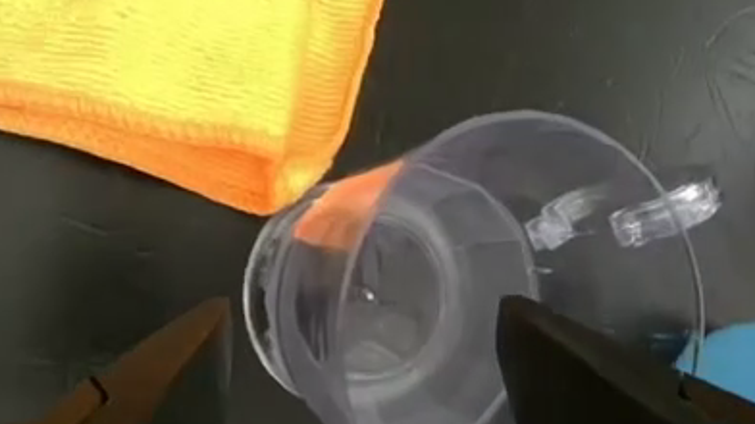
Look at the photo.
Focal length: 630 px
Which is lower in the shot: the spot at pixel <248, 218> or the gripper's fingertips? the gripper's fingertips
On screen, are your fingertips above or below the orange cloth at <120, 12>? below
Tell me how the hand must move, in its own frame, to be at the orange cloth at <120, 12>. left 0.059 metres; up 0.051 metres; forward 0.071 metres
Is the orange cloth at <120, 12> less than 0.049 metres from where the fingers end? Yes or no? no
